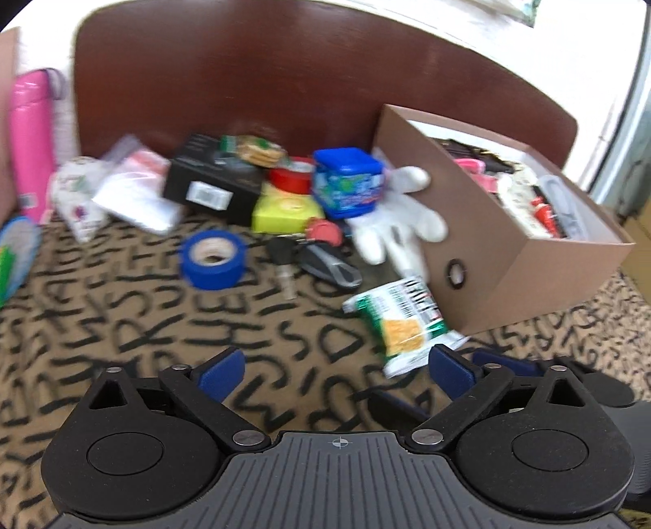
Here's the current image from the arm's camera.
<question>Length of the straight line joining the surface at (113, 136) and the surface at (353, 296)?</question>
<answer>34.0 centimeters.</answer>
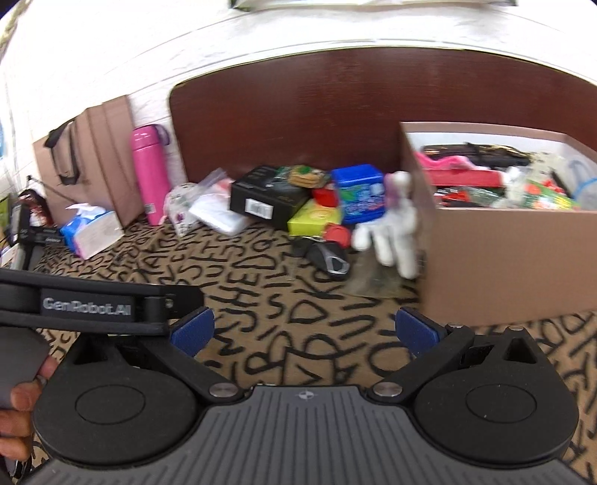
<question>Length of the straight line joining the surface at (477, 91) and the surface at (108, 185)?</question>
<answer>64.6 centimeters.</answer>
